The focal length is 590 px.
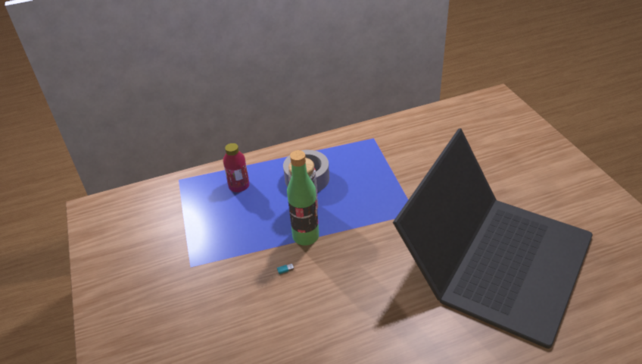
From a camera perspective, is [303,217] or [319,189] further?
[319,189]

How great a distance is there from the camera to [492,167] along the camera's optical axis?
1454 mm

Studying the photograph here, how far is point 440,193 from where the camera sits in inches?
47.17

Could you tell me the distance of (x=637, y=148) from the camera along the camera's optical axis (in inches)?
96.56

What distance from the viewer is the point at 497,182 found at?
1414mm

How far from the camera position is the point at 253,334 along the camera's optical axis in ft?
3.726

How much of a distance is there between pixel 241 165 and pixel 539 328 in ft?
2.396

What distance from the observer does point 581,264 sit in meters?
1.203

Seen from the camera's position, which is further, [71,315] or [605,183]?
[71,315]

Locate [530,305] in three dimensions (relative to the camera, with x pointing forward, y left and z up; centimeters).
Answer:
(113.6, -40.2, -23.6)

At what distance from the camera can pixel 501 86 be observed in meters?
1.713

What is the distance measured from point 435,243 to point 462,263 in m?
0.097

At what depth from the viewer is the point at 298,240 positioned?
1.291m

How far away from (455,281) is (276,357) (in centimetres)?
38.4

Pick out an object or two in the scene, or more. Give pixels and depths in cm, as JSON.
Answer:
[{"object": "bottle", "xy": [302, 202], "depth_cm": 120.9}, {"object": "laptop", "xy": [490, 249], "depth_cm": 124.4}]

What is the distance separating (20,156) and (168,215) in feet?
5.241

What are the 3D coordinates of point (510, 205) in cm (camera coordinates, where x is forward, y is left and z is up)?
(133.9, -42.9, -5.2)

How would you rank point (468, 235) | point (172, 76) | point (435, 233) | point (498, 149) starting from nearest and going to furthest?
point (435, 233) → point (468, 235) → point (498, 149) → point (172, 76)
